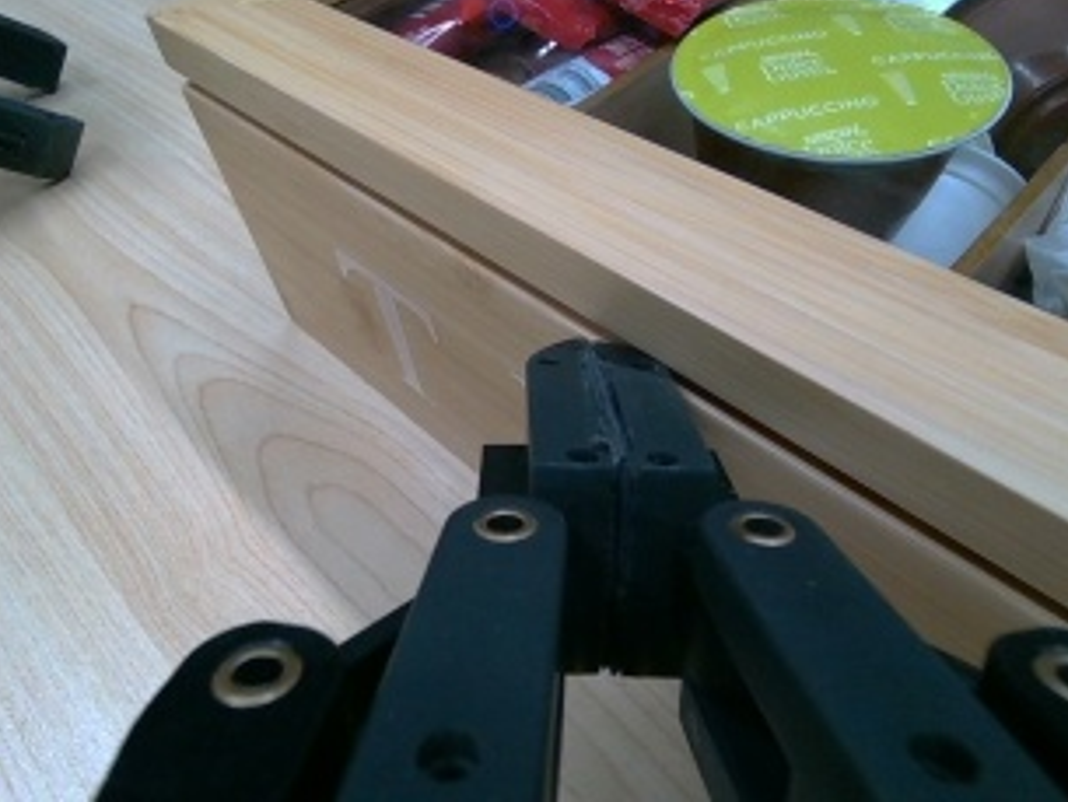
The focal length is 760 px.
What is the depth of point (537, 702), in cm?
5.2
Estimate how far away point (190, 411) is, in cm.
20.2
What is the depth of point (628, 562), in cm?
7.6
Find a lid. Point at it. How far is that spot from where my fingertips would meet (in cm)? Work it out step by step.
Where the fingertips would meet: at (587, 425), depth: about 11.2 cm
Lid: at (852, 78), depth: about 12.0 cm
Forward = object depth - fingertip depth = 12.0 - 11.2 = 0.8 cm
Right of the fingertips: about 4.3 cm
Down from the fingertips: about -5.5 cm
Distance = sqrt(forward^2 + right^2 + down^2) = sqrt(0.8^2 + 4.3^2 + (-5.5)^2) = 7.0 cm
